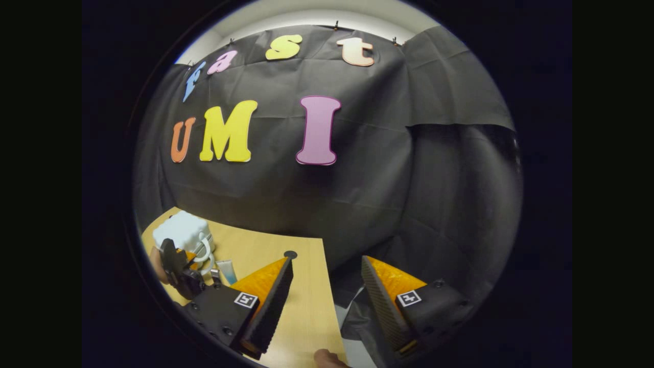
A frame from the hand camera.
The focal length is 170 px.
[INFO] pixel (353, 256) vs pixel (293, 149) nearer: pixel (293, 149)
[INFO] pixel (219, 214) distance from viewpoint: 0.699 m
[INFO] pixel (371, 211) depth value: 0.784 m
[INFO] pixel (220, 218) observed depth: 0.704 m
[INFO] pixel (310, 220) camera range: 0.762 m
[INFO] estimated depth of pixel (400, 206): 0.797 m
